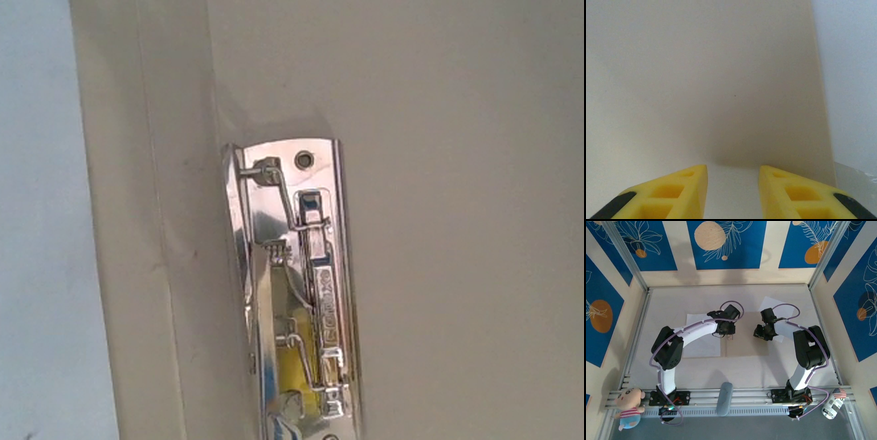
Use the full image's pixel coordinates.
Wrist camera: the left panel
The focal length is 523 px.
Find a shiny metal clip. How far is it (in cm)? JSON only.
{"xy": [296, 314], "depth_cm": 16.3}
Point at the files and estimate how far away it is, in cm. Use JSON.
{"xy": [327, 295], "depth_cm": 16.4}
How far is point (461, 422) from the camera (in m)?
0.172
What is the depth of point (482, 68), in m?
0.167
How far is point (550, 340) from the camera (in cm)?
17.4
